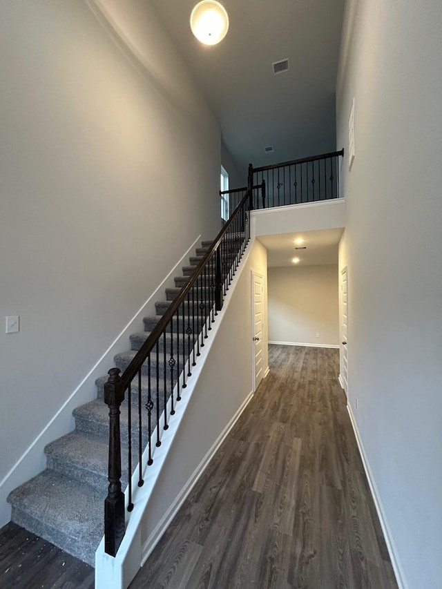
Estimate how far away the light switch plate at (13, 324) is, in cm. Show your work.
Edges: (12, 315), (12, 333)
Real size ≈ 13.5 cm
Size in the image = 333 - 315 = 18 px
Focal length ≈ 240 px
Distance = focal length · real size / size in the image = 240 · 13.5 / 18 = 180.0 cm
